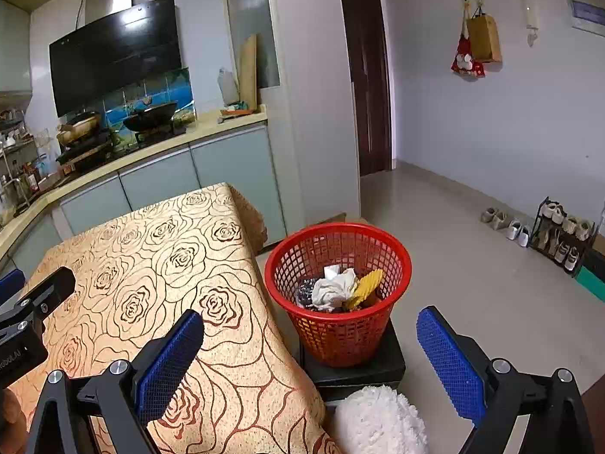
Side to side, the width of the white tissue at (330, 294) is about 0.041 metres.
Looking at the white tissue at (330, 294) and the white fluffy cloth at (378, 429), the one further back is the white tissue.
